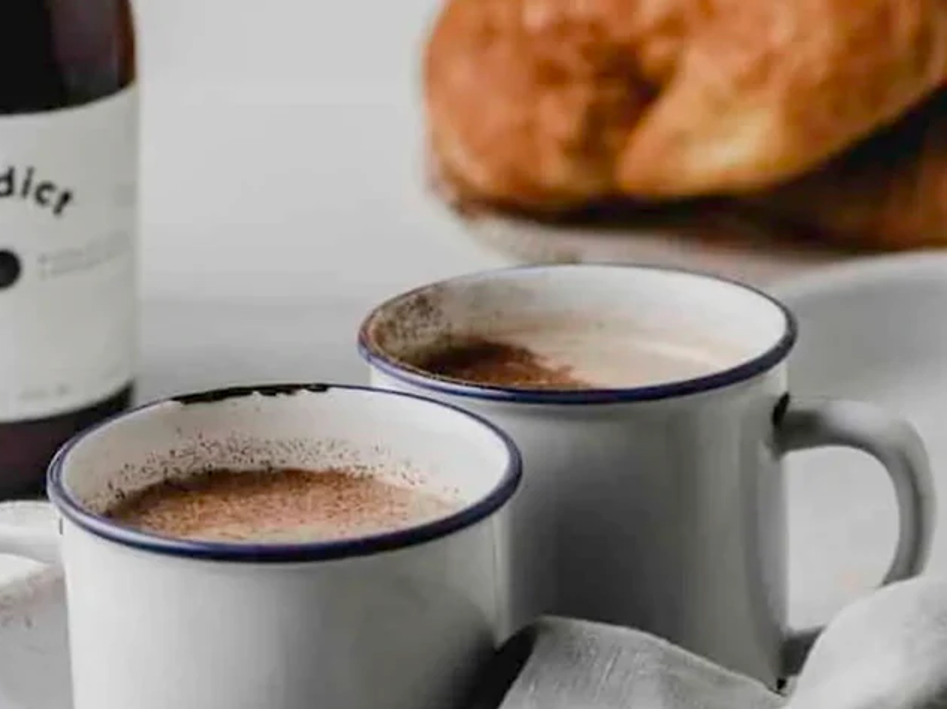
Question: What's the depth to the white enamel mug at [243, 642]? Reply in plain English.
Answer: 809 mm.

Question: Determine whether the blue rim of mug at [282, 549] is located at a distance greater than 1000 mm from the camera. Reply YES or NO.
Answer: NO

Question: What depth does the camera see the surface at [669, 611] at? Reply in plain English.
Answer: Maybe 892 mm.

